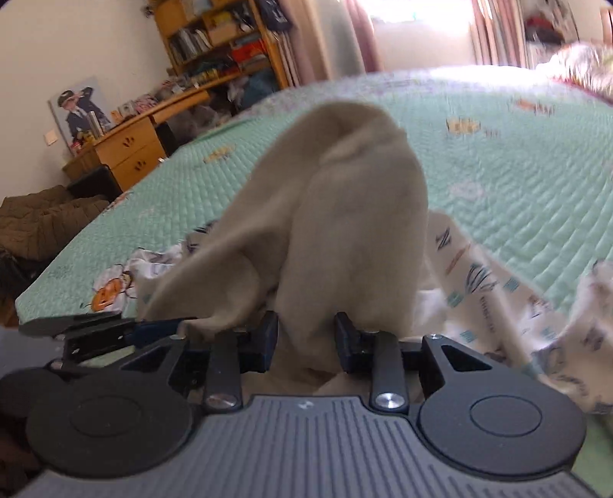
farthest of the surface at <343, 66> and the surface at <100, 66>:
The surface at <343, 66>
depth to the surface at <350, 34>:
1.79 meters
the surface at <483, 414> / the surface at <214, 67> distance:
2.66 meters
depth reading for the surface at <133, 236>:
0.46 meters
depth at the surface at <483, 414>:
0.05 meters
